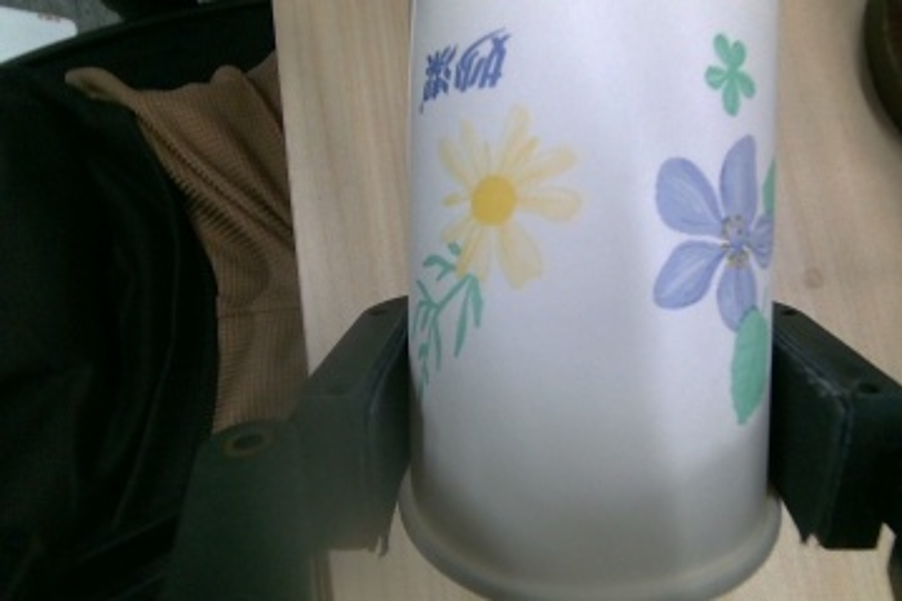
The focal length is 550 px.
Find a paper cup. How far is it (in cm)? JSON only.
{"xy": [587, 494], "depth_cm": 5.5}
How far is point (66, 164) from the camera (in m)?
0.222
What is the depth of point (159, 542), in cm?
20.0
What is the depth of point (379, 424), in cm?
6.3
